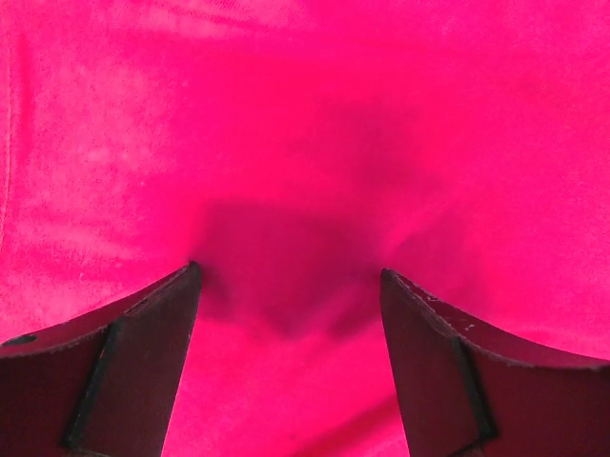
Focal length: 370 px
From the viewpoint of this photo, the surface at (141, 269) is 14.9 centimetres away.
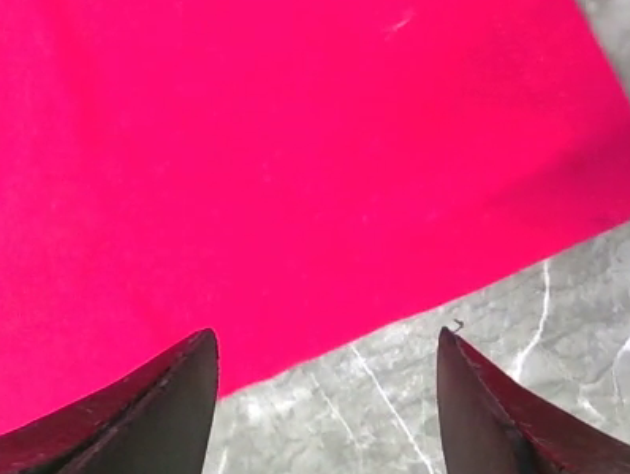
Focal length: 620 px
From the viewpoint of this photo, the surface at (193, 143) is 23.2 centimetres away.
